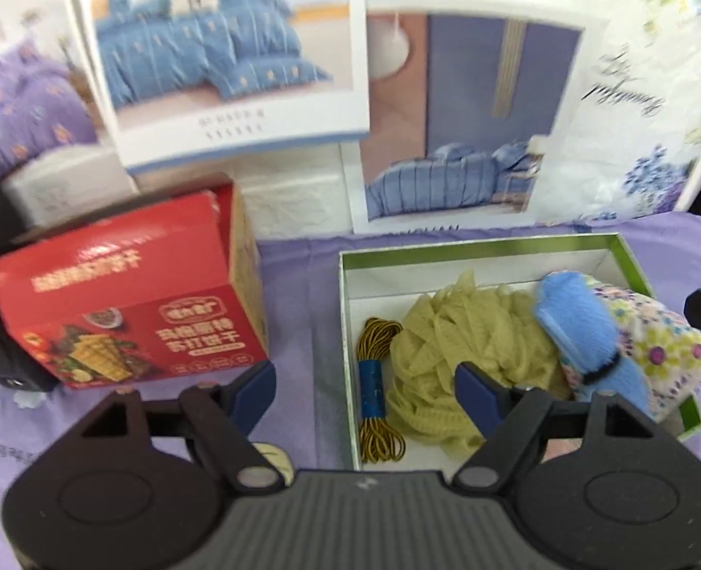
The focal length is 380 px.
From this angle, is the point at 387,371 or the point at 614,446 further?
the point at 387,371

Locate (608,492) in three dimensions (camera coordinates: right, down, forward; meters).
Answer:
(0.044, 0.037, 0.047)

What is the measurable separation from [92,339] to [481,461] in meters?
0.299

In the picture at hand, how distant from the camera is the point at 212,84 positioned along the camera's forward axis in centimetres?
22.9

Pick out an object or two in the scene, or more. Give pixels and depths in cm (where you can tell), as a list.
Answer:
- purple cloth (303, 294): 35.8 cm
- green-rimmed box (484, 245): 31.0 cm
- floral pouch (661, 339): 22.0 cm
- yellow mesh sponge (438, 339)

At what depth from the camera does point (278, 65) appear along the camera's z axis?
8.91 inches

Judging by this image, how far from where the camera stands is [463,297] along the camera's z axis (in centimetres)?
24.3

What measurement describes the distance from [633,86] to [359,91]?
0.900 ft

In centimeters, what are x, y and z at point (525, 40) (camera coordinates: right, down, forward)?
(12.4, -17.6, 20.7)

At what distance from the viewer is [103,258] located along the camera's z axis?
0.715 ft

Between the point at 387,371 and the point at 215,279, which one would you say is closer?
the point at 215,279

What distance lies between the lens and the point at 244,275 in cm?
28.4

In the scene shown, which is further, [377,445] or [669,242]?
[669,242]

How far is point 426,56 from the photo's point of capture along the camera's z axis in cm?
23.4

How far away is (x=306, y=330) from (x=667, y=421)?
0.336m

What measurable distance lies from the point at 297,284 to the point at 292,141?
0.145 m

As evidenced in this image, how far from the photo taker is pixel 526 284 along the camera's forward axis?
13.66 inches

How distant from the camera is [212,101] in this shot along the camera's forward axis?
239 mm
